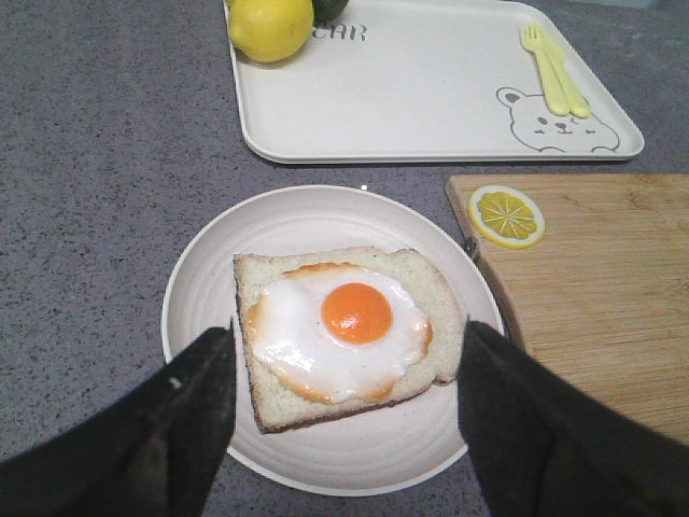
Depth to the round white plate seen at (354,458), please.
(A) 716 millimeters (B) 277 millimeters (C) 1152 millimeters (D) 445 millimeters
(B)
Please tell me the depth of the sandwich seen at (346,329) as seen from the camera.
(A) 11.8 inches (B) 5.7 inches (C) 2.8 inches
(A)
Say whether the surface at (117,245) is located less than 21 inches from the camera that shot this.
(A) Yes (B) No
(A)
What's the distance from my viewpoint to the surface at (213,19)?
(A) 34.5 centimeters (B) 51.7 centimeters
(B)
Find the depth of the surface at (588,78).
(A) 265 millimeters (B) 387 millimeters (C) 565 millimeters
(C)
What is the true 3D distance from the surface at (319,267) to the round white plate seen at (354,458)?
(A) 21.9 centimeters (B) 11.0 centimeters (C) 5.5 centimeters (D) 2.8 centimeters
(B)
